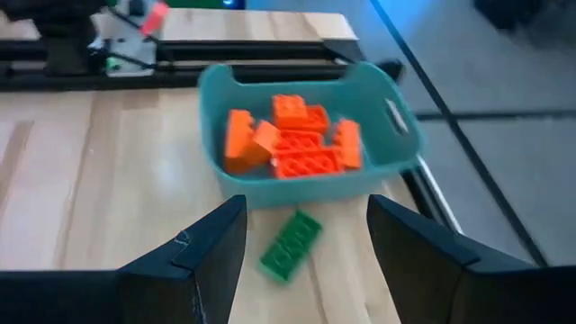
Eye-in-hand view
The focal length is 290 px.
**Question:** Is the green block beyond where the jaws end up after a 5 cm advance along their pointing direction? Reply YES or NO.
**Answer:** YES.

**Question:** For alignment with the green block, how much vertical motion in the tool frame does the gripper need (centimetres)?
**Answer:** Down by 10.9 cm.

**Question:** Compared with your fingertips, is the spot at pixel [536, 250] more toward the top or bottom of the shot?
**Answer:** Bottom.

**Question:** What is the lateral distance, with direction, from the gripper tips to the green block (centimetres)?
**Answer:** Left by 0.7 cm.

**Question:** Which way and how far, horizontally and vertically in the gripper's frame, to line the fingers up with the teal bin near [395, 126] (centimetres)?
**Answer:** Right by 10.7 cm, down by 2.2 cm.

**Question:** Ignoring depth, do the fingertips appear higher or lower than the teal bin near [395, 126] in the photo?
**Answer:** Lower.

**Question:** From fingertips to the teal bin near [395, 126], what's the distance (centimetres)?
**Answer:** 24.0 cm.

